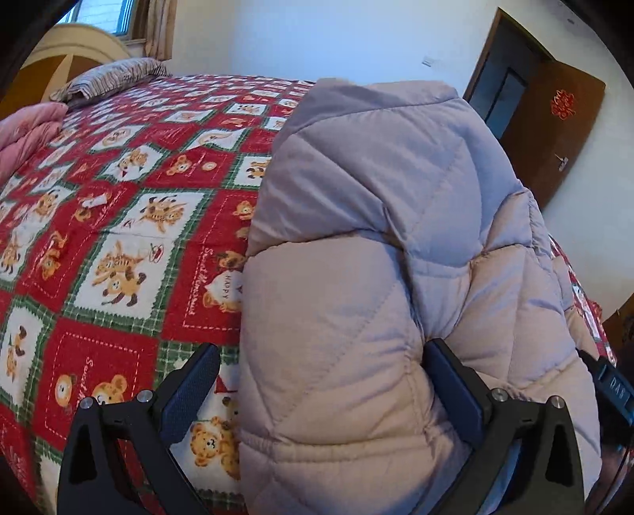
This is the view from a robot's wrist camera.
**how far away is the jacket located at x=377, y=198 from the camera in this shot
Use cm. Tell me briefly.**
Roughly 9.3 cm.

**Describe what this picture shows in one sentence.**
A puffy, light grey quilted item lies on a bed with a red patchwork-style cover printed with teddy bears, with black gripper jaws in the foreground and an open brown door behind.

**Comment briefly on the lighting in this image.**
Soft and fairly even indoor light.

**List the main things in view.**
A bed with a patterned cover, pillows, a headboard, a puffy grey quilted item, black gripper jaws, a curtain, a window and an open door.

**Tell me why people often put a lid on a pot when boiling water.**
A lid traps heat and steam, so the water boils faster and uses less energy.

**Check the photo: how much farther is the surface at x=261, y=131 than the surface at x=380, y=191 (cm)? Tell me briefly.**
The surface at x=261, y=131 sits 23.9 cm further back.

